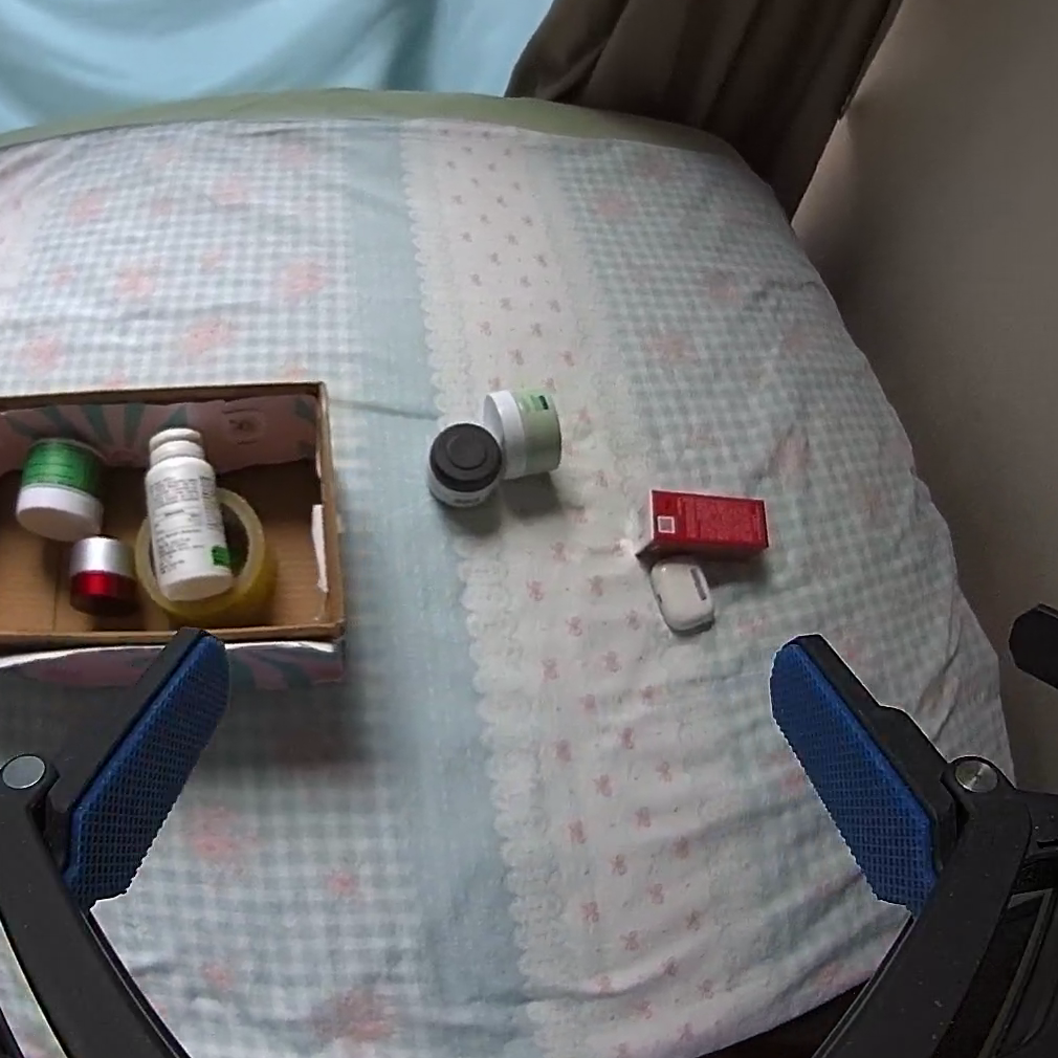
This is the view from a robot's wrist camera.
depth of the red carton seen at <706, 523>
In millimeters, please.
I'd say 483 mm.
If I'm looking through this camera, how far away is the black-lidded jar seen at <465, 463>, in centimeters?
The depth is 46.8 cm.
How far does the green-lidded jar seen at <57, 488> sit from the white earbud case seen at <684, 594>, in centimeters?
Roughly 46.8 cm.
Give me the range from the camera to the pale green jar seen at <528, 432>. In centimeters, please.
47.2 cm or so.
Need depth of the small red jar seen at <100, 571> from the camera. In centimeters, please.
Depth: 36.6 cm.
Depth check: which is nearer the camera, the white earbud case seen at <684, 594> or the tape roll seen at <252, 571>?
Going with the tape roll.
